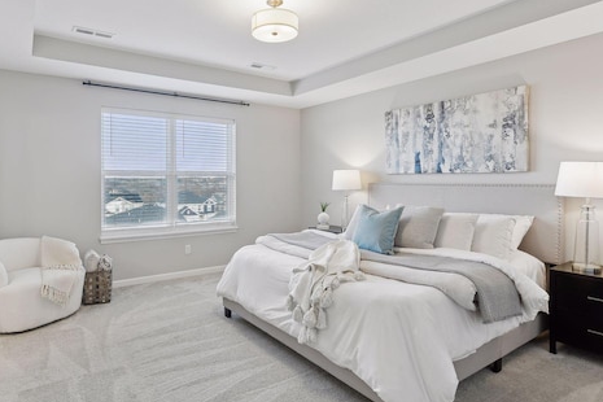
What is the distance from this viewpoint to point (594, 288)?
2967 mm

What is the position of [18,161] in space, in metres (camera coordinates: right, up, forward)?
(-2.94, 0.41, 3.85)

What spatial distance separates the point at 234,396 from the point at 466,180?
3.02 m

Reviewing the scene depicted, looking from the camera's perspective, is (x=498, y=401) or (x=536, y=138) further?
(x=536, y=138)

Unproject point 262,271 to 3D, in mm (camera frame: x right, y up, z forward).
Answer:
(-321, -559, 3158)

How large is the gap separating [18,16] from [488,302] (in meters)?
3.63

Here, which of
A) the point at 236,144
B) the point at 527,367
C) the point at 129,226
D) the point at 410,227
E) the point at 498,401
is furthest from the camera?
the point at 236,144

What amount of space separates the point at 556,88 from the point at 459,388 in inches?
101

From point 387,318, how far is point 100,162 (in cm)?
368

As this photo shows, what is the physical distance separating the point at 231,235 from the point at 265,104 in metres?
1.94

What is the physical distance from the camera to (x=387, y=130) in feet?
15.7

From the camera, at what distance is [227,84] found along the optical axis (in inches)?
182

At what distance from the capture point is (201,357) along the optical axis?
287 cm

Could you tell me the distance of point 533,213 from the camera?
3639 mm

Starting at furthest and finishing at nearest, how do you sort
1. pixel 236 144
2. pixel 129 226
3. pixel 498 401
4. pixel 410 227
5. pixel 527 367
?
pixel 236 144 → pixel 129 226 → pixel 410 227 → pixel 527 367 → pixel 498 401

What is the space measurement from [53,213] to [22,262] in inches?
24.6

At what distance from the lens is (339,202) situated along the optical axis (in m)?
5.57

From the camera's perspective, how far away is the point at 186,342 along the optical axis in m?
3.11

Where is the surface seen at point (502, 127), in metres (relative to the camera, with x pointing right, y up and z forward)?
(1.83, 0.68, 3.80)

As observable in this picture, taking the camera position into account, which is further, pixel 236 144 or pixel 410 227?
pixel 236 144

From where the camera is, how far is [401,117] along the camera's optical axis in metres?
4.61

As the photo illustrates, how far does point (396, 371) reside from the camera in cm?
208
